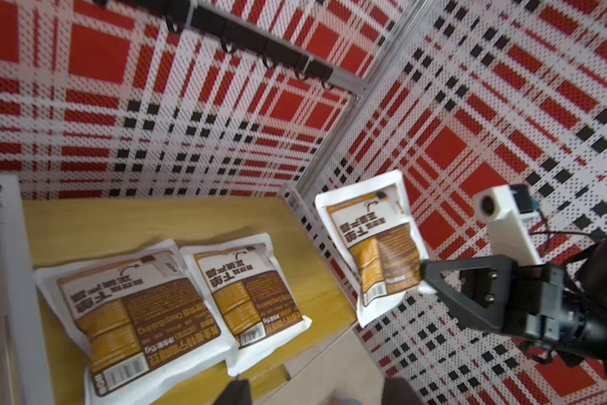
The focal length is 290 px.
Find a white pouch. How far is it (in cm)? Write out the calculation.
Location: (237, 270)
Edge pixels: (228, 241), (272, 352)
Size in the image = √((272 - 228)² + (352 - 241)²) = 119 px
Real size ≈ 10.9 cm
Depth = focal length · real size / size in the image = 290 · 10.9 / 119 = 26.6 cm
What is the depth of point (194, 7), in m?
0.391
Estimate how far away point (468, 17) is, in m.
0.613
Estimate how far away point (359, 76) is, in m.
0.736
